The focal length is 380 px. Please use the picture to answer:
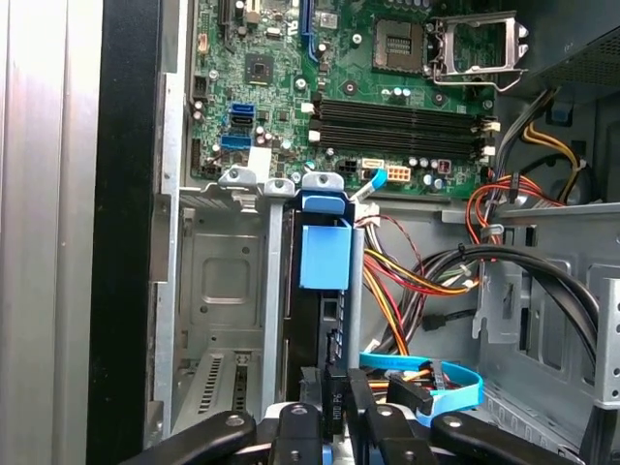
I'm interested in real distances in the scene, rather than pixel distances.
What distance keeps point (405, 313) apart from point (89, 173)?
0.846ft

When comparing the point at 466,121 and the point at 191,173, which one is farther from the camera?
the point at 466,121

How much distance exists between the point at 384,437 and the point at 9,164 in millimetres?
326

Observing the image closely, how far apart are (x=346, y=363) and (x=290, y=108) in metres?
0.20

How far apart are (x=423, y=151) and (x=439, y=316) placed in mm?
140

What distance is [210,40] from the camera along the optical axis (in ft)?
0.93

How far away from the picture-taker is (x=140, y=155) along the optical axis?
0.433ft

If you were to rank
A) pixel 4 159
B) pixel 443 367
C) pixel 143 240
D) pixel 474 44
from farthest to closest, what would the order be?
pixel 474 44, pixel 4 159, pixel 443 367, pixel 143 240

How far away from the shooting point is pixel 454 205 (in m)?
0.33

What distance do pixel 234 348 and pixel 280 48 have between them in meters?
0.24

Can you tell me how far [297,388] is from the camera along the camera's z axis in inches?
6.38

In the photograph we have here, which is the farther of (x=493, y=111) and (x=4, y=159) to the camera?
(x=493, y=111)

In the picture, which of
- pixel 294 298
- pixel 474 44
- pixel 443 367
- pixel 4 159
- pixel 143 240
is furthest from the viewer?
pixel 474 44

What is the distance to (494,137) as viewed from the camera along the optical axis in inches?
12.68

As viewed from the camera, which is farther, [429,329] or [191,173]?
[429,329]

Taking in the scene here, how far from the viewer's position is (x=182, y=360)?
298 mm

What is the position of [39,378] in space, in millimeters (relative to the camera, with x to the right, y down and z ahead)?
(-207, 108, 290)

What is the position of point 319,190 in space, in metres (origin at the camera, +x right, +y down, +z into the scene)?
(0.004, -0.019, 0.158)

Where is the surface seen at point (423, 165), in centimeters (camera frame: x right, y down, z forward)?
(8.9, -5.7, 30.1)

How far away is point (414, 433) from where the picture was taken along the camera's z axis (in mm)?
106

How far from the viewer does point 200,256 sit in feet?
0.99

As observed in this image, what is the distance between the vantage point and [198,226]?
0.30 meters

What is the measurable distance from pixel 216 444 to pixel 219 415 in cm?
1.4
